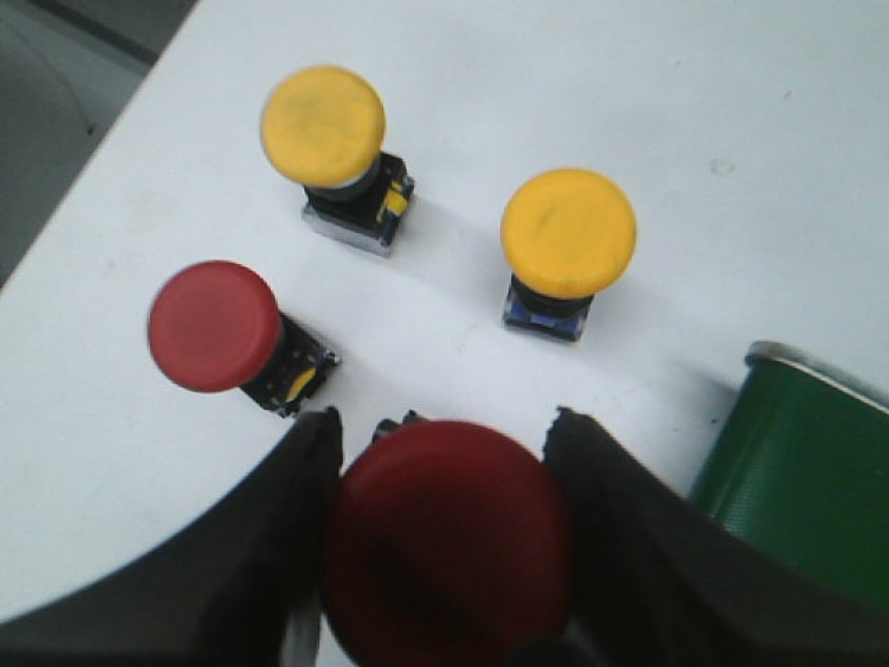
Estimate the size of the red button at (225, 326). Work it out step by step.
Actual size ≈ 3.8 cm
Edges: (149, 326), (281, 326)
Size in the image = 281 - 149 = 132 px
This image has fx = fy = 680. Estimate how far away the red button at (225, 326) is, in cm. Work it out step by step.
Depth = focal length * actual size / size in the image = 680 * 3.8 / 132 = 19.6 cm
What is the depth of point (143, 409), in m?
0.269
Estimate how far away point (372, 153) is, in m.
0.205
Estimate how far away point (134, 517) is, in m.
0.260
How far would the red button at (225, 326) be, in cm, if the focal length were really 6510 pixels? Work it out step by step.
Depth = focal length * actual size / size in the image = 6510 * 3.8 / 132 = 187.4 cm
